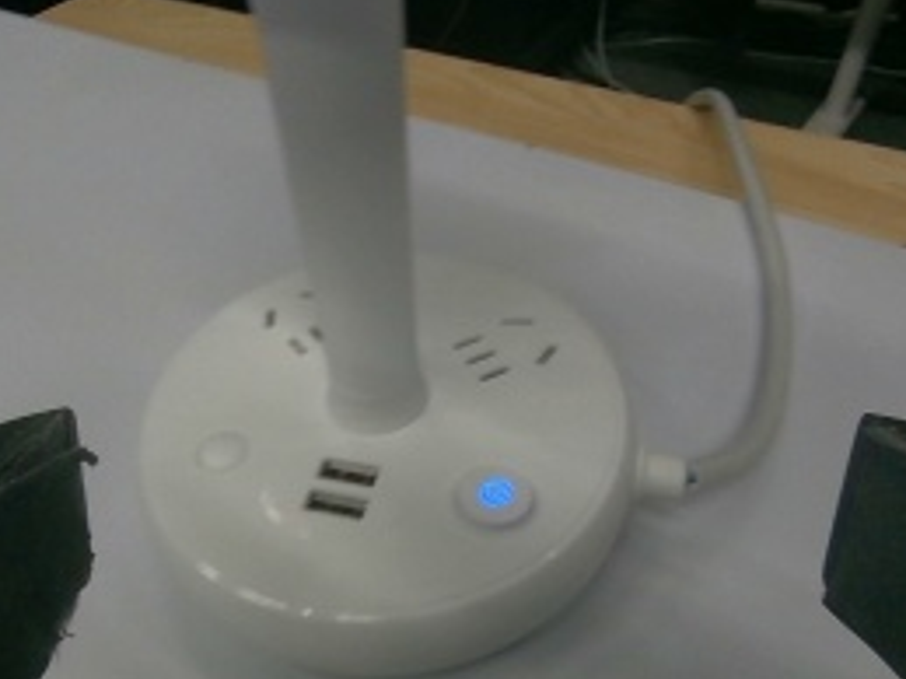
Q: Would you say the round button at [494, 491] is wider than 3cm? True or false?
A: false
